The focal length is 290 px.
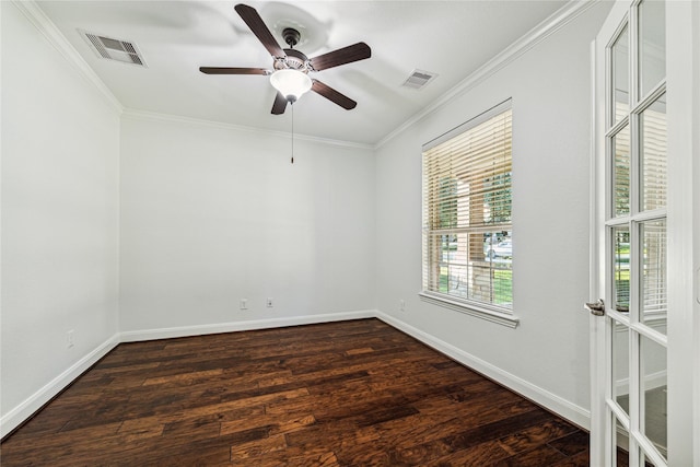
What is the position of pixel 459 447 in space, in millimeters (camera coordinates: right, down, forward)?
(627, 1222, 1637)

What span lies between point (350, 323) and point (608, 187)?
3.46 m

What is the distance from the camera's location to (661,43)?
2.78 ft

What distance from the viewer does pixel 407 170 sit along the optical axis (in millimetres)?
3713

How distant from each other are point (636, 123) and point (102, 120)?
4.08 m

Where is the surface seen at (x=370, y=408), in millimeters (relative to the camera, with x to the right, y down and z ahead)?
(141, 1223, 2006)

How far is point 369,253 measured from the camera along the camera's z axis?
14.6ft

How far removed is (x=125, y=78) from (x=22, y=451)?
290 centimetres

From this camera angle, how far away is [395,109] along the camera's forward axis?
3314 mm

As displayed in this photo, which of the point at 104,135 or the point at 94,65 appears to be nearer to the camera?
the point at 94,65

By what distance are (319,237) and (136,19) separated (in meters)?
2.88

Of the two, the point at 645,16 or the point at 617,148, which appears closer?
the point at 645,16

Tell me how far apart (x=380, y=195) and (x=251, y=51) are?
259 centimetres

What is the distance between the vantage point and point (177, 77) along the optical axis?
2656mm

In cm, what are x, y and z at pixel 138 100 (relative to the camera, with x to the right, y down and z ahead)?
(-228, -144, 309)

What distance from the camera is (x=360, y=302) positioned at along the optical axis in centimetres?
438

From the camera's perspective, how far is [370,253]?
4.46 m

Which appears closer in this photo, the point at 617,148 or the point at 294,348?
the point at 617,148

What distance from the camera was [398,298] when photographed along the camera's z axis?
3.86 metres

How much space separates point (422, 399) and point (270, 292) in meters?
2.44

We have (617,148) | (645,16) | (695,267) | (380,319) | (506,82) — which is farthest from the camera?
(380,319)

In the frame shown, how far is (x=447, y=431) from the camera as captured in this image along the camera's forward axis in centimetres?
177

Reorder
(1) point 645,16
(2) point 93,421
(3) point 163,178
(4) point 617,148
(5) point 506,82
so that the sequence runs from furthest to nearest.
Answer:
(3) point 163,178 > (5) point 506,82 > (2) point 93,421 > (4) point 617,148 > (1) point 645,16
